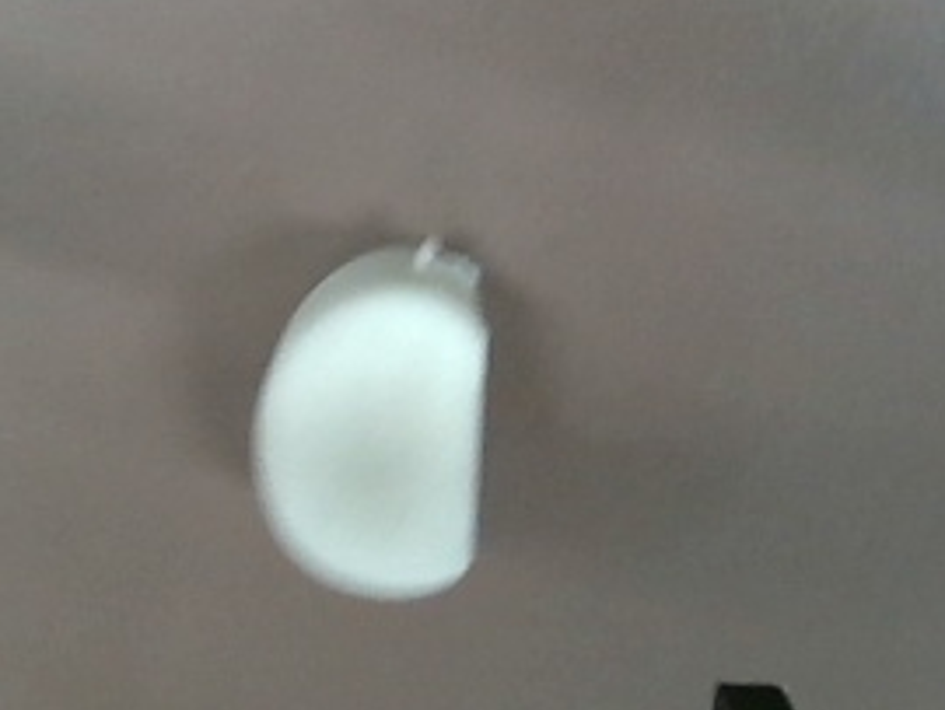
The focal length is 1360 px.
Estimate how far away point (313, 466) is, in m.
0.249
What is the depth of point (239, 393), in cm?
27.7
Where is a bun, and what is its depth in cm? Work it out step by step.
Pixel: (379, 435)
Opposite edges: (357, 595), (379, 249)
Size in pixels = sqrt((379 - 357)**2 + (595 - 249)**2) = 347 px
Actual size ~ 6.5 cm
Distance = focal length * actual size / size in pixels = 1360 * 6.5 / 347 = 25.5 cm
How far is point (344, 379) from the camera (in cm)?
24.5
